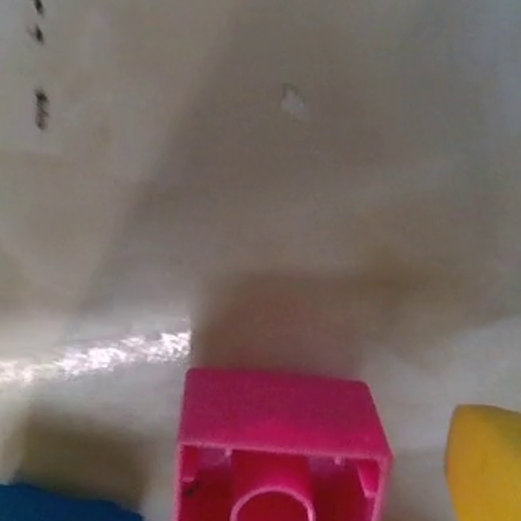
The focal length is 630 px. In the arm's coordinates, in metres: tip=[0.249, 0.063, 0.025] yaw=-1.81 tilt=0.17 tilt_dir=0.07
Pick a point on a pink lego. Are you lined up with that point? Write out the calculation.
Pink lego: at (282, 452)
Where the gripper would land: (221, 425)
Offset right in the image ≈ 0.010 m
Offset up in the image ≈ -0.007 m
Image right, in the arm's axes = (cos(yaw), sin(yaw)) = (cos(-1.81), sin(-1.81)) = (-0.237, -0.972)
Image up, in the arm's axes = (-sin(yaw), cos(yaw)) = (0.972, -0.237)
Move = offset right * image right + offset up * image up = 0.010 * (-0.237, -0.972) + (-0.007) * (0.972, -0.237) = (-0.009, -0.008) m
Target = tip + move = (0.249, 0.063) + (-0.009, -0.008) = (0.240, 0.055) m
Length of the move = sqrt((-0.009)^2 + (-0.008)^2) = 0.012 m
Lined up (within 0.02 m)? 0.012 < 0.02, so yes
